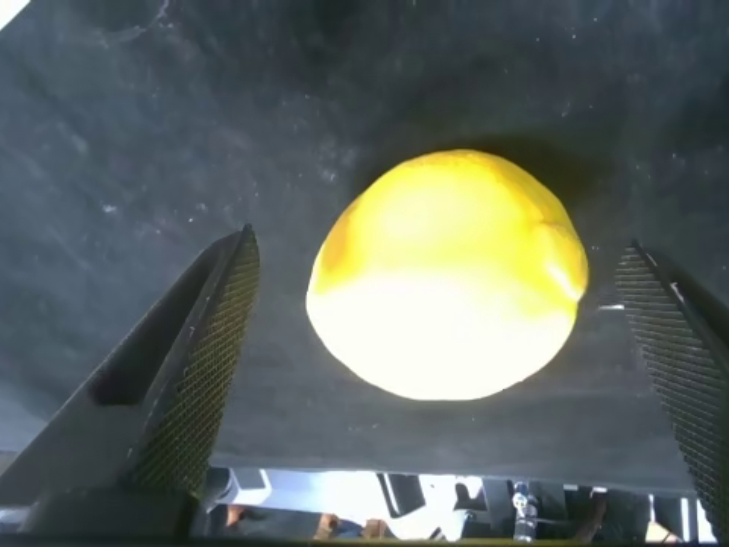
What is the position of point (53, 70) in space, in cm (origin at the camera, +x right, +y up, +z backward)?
(-8.6, 5.6, -14.3)

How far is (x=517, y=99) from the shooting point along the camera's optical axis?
11.6cm

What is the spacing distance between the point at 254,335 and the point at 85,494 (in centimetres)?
17.2

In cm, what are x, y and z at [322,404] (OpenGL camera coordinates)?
(-2.4, -7.7, -29.0)

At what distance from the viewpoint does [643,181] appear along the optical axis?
0.125m

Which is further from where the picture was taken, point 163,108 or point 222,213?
point 222,213

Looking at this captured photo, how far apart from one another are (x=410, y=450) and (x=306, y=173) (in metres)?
0.231

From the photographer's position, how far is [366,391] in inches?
10.31

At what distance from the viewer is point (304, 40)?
4.57 inches

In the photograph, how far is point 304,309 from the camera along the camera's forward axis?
0.694 ft

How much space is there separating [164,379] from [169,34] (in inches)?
3.44

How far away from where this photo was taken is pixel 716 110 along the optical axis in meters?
0.108

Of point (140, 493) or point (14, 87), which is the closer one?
point (140, 493)

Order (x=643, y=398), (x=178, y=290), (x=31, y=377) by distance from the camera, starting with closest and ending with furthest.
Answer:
1. (x=178, y=290)
2. (x=643, y=398)
3. (x=31, y=377)

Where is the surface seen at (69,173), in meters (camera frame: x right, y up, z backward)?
(-0.102, 0.034, -0.178)

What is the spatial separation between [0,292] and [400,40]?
252mm

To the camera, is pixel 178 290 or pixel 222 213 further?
pixel 222 213

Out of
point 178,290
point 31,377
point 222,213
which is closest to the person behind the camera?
point 178,290

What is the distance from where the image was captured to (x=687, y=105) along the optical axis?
4.26 inches

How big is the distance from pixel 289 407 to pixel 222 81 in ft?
0.717

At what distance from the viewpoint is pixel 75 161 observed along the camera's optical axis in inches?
6.77

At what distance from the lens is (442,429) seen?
0.281 meters

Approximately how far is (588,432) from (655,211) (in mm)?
155
